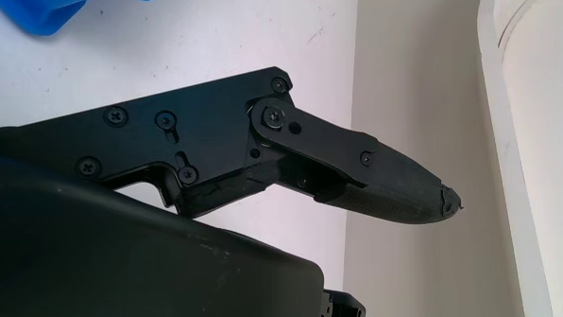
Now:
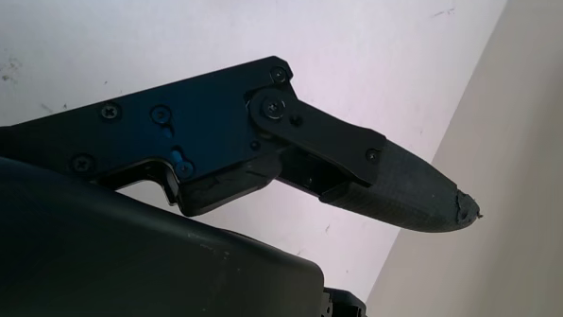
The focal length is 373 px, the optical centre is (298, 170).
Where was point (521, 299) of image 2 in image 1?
[460, 270]
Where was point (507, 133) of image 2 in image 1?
[398, 134]
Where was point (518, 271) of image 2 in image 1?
[448, 247]
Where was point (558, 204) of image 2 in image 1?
[457, 180]
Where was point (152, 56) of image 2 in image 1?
hidden
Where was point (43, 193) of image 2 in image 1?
on the gripper
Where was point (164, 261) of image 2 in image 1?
on the gripper
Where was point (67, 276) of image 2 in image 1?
on the gripper
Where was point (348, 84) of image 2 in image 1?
hidden
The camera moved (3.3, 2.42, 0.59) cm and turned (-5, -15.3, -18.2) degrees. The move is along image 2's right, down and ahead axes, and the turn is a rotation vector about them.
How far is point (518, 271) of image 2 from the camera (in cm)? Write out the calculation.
In image 1: (448, 247)
Lens distortion: small
With the camera's turn undone = (448, 247) rotated by (5, 15.3, 18.2) degrees = (541, 288)
Parallax in x = 541 − 518 = 23 px
Pixels from centre = 541 − 298 = 243 px
Depth = (focal length × move right − pixels from centre × move ahead) ÷ parallax = (373 × 3.3 − 243 × 0.59) ÷ 23 = (1230.9 − 143.37) ÷ 23 = 1087.53 ÷ 23 = 47.3 cm
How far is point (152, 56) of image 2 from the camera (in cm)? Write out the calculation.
In image 1: hidden, so can't triangulate
Depth by eye ≈ 21.2 cm
